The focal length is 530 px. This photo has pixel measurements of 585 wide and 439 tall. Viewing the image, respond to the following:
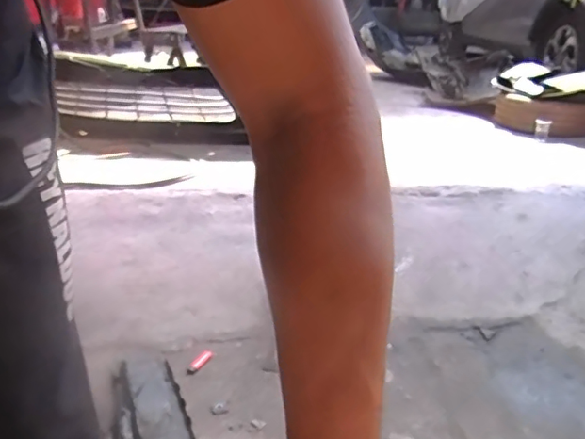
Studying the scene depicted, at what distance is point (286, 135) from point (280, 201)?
0.124ft

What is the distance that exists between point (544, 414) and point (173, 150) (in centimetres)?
183.8

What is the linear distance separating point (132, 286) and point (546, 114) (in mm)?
2112

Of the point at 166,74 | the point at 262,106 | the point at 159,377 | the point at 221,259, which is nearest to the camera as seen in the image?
the point at 262,106

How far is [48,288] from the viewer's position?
19.65 inches

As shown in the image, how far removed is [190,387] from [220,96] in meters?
1.535

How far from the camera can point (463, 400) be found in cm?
117.8

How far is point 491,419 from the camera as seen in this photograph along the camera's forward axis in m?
1.112

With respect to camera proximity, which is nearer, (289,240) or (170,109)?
(289,240)

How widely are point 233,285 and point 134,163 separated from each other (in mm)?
1071

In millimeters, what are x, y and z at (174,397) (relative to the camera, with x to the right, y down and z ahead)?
(-243, 367, 1108)

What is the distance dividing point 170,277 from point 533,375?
39.92 inches

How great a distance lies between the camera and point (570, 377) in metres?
1.239

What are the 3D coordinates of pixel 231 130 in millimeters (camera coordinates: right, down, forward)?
(-283, -414, 2473)

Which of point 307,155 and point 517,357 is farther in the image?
point 517,357

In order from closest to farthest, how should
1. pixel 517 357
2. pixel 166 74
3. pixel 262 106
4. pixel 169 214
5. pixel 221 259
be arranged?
pixel 262 106, pixel 517 357, pixel 221 259, pixel 169 214, pixel 166 74

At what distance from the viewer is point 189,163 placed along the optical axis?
2.381 meters

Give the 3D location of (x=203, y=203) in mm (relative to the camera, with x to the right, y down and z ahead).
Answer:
(-306, -54, 1832)

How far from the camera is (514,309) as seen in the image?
4.911 feet

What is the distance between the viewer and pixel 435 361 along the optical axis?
1314 millimetres

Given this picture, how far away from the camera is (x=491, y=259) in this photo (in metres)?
1.647

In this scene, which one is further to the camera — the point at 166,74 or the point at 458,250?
the point at 166,74

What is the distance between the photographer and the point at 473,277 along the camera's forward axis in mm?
1610
